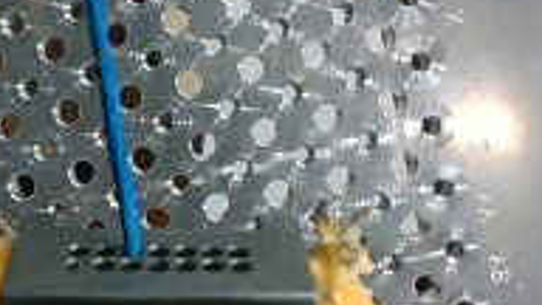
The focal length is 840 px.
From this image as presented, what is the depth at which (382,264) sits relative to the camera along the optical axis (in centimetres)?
27.8

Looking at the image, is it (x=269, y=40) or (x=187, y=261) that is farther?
(x=269, y=40)

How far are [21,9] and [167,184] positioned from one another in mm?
72

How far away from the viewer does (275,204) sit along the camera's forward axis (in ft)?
0.89

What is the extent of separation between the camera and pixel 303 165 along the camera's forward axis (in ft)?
0.89

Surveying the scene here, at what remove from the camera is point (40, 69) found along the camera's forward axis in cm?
26.2

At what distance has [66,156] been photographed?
26.5 centimetres

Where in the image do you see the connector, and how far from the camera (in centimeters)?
(153, 272), 11.1 centimeters

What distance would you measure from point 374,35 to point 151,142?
0.08m

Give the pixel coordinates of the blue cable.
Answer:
[108, 66]

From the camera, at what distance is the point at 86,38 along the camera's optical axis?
0.26 metres

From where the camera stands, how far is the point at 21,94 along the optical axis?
0.862 ft

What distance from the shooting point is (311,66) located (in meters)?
0.27

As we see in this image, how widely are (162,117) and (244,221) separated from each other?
0.140 feet

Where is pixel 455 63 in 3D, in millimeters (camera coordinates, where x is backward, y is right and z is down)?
(-275, 56, -27)

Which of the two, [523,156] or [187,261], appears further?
[523,156]

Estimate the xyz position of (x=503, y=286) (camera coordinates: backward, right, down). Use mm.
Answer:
(-281, 74, 43)

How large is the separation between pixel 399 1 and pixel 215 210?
0.09 meters

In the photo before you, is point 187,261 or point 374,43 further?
point 374,43
